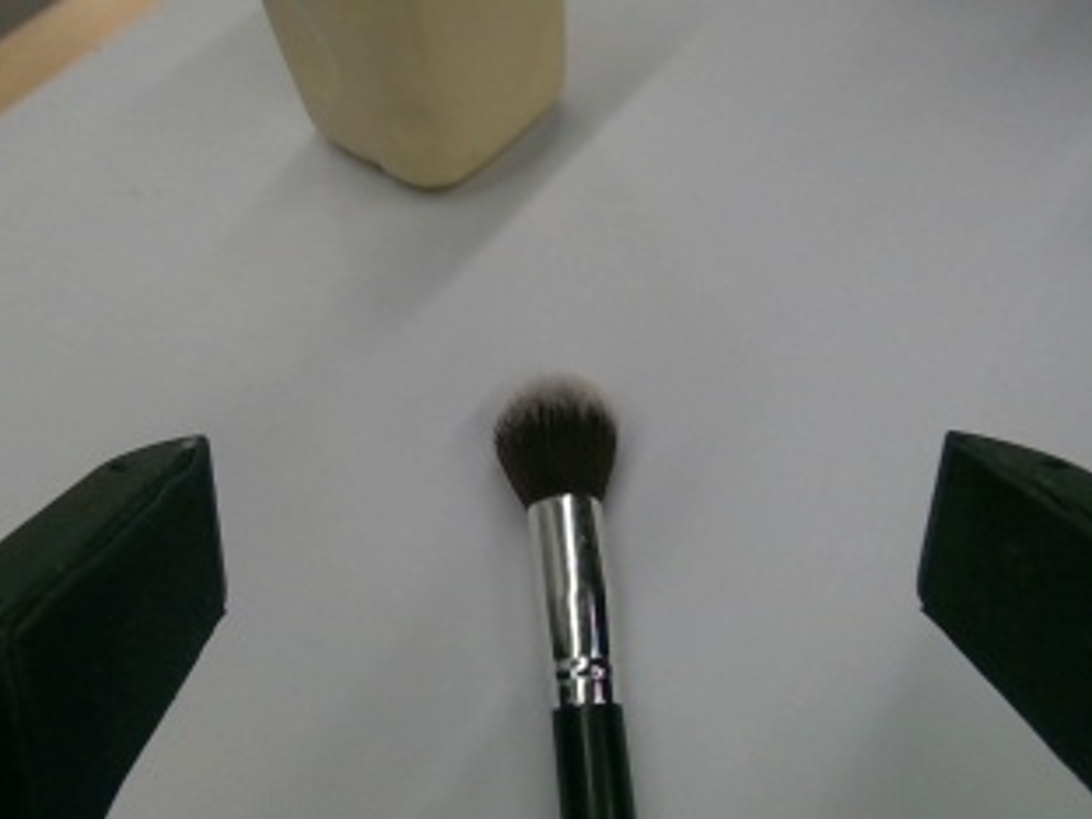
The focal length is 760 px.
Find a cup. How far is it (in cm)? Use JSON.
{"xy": [425, 78], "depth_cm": 23.4}
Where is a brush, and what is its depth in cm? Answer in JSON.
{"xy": [575, 579], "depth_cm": 18.4}
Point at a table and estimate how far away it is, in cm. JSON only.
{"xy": [880, 264], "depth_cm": 24.1}
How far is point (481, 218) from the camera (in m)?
0.272
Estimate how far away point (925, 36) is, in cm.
29.3
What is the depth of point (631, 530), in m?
0.207
